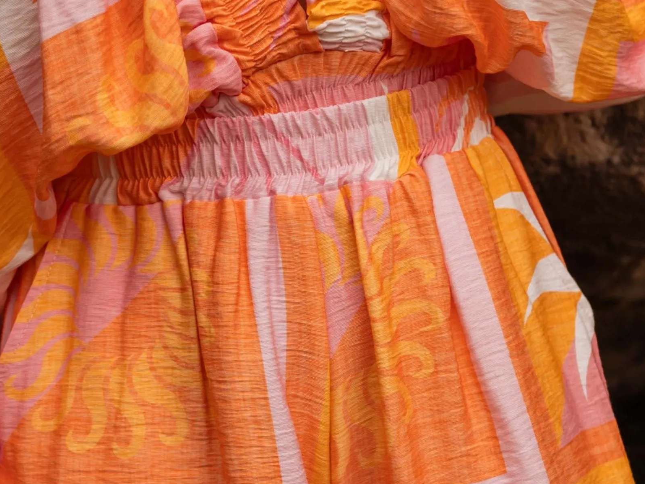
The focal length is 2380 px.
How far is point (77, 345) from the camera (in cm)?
137.1
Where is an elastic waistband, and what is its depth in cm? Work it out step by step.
Pixel: (293, 149)
Edges: (67, 189), (488, 115)
Apparent size = √((488 − 67)² + (189 − 115)²) = 427 px
Actual size ≈ 24.4 cm
Distance = focal length × actual size ÷ apparent size = 2380 × 24.4 ÷ 427 = 136.0 cm
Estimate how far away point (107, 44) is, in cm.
131.3
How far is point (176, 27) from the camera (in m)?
1.291
